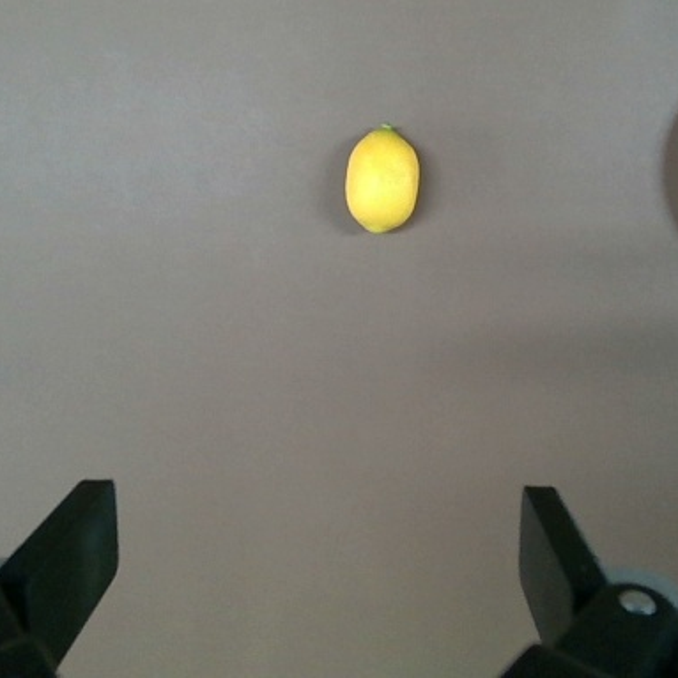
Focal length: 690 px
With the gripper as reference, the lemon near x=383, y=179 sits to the right.
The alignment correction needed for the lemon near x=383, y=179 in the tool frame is 1 in right and 4 in up.
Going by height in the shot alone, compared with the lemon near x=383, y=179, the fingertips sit lower.
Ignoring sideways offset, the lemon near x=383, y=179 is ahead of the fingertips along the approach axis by 16 in.
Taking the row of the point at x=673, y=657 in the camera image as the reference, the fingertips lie above it.
